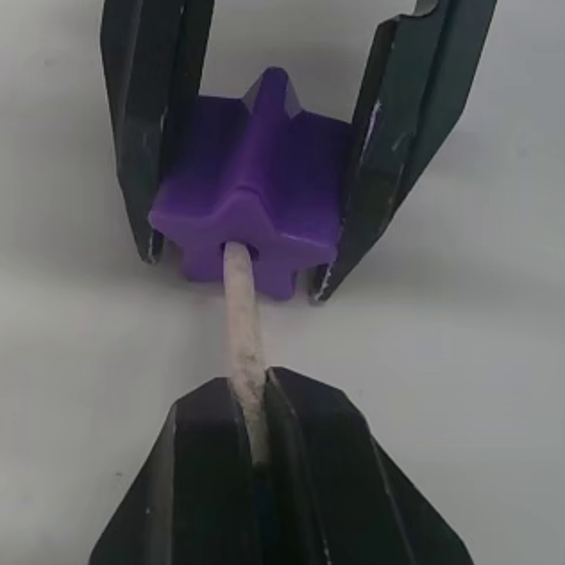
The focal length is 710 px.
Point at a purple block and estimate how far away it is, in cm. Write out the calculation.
Position in the image: (252, 179)
Edges: (175, 161), (338, 196)
Apparent size = √((338 - 175)² + (196 - 161)²) = 167 px
True size ≈ 2.9 cm
Distance from the camera = focal length × true size / apparent size = 710 × 2.9 / 167 = 12.3 cm
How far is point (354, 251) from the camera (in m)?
0.12
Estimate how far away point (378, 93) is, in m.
0.11
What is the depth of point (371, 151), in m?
0.12
